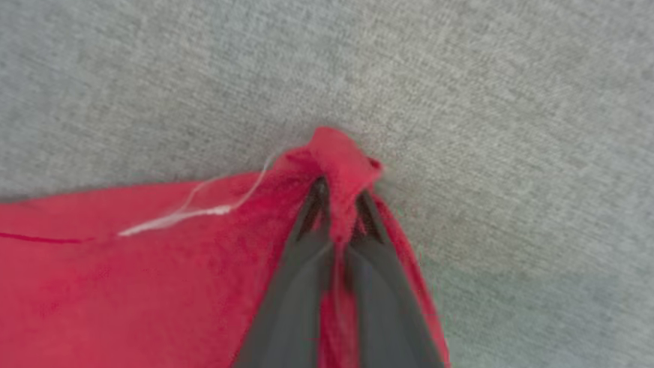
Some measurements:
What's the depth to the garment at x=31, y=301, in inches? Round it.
approx. 4 inches

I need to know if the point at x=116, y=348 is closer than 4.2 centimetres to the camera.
no

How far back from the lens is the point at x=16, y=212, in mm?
approx. 89 millimetres

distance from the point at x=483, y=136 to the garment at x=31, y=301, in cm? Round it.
approx. 12 centimetres

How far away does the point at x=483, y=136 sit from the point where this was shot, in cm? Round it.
approx. 8 centimetres

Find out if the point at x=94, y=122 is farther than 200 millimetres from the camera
no

